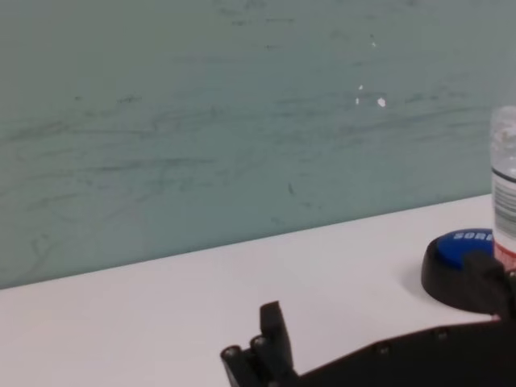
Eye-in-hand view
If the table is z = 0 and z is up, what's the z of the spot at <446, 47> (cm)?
16.7
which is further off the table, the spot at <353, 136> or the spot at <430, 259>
spot at <353, 136>
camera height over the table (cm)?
20.2
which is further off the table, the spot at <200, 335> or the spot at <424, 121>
spot at <424, 121>
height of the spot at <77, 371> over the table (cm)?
0.0
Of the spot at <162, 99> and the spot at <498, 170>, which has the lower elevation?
spot at <498, 170>
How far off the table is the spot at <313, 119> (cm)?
11.6
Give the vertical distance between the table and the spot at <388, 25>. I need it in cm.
19.6
